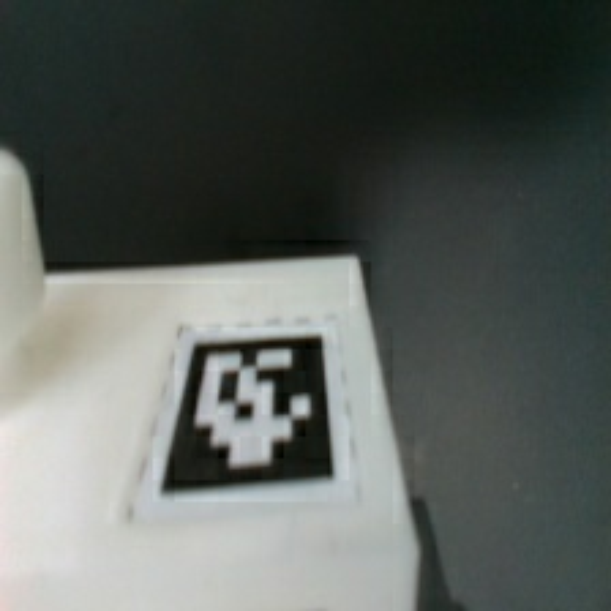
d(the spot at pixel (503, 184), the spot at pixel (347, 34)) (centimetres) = 4
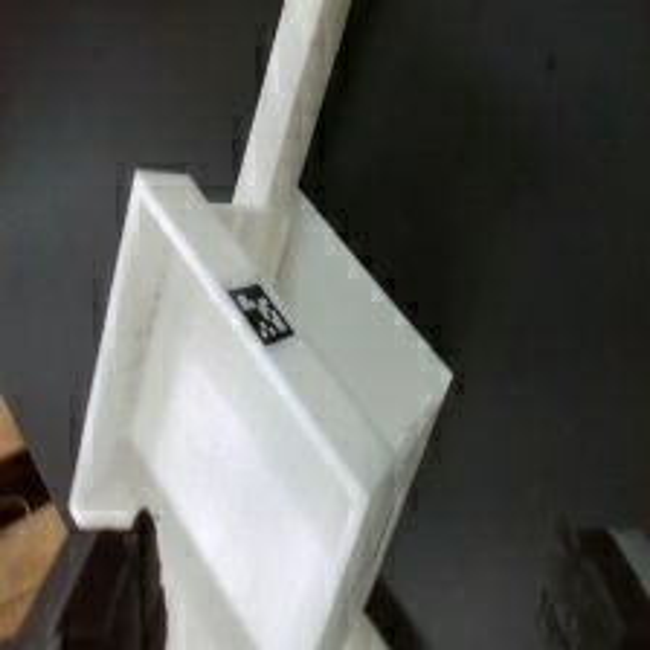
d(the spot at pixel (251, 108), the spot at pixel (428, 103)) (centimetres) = 12
